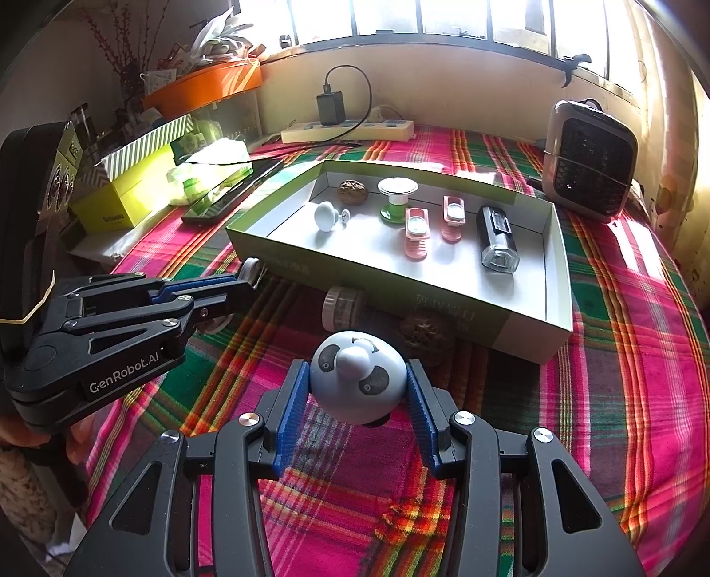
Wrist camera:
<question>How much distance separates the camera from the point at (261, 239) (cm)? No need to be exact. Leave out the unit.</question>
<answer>18</answer>
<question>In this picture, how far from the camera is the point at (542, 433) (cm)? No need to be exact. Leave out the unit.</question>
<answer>6</answer>
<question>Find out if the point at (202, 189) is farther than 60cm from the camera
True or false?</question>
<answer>False</answer>
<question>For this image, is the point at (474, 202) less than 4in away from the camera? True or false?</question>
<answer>False</answer>
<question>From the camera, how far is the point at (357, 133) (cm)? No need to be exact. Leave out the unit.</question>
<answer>42</answer>
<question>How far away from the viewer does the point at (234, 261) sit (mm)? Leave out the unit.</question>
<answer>225</answer>
